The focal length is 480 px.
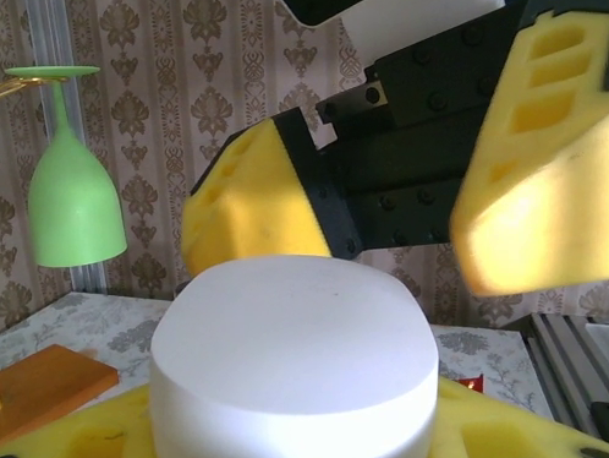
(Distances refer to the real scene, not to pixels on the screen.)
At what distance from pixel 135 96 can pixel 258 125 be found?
2.126ft

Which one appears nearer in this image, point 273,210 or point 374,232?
point 273,210

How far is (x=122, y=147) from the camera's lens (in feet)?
2.516

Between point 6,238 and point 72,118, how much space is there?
0.714 ft

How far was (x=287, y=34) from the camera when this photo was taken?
0.661 metres

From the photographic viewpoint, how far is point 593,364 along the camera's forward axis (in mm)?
558

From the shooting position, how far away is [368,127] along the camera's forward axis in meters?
0.178

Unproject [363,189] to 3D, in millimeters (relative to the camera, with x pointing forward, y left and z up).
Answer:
(183, -22, 15)

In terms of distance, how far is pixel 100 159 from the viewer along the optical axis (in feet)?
2.570

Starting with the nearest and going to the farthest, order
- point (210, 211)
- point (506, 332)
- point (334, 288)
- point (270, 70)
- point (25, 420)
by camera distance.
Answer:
point (334, 288), point (210, 211), point (25, 420), point (506, 332), point (270, 70)

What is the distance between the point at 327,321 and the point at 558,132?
0.162 feet

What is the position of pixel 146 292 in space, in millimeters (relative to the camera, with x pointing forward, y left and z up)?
(837, 282, -112)

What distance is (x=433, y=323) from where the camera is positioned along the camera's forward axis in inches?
28.44

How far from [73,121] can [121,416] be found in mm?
805

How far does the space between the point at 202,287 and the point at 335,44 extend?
2.080 ft

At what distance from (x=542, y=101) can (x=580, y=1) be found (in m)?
0.035

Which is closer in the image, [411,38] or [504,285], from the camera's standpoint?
[504,285]

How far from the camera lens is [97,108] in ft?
2.491

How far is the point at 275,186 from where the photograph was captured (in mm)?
159

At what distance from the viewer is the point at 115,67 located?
732mm

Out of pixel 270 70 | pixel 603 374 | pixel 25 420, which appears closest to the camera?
pixel 25 420

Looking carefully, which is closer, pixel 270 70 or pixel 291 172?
pixel 291 172

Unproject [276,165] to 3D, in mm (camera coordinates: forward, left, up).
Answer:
(161, 9, 21)
